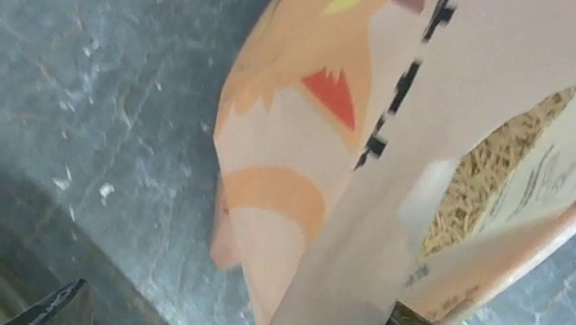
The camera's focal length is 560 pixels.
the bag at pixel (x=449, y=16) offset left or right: Right 4.5 cm
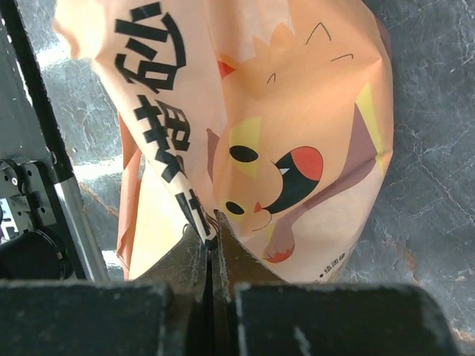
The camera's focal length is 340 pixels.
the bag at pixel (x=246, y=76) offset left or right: Right 1.5 cm
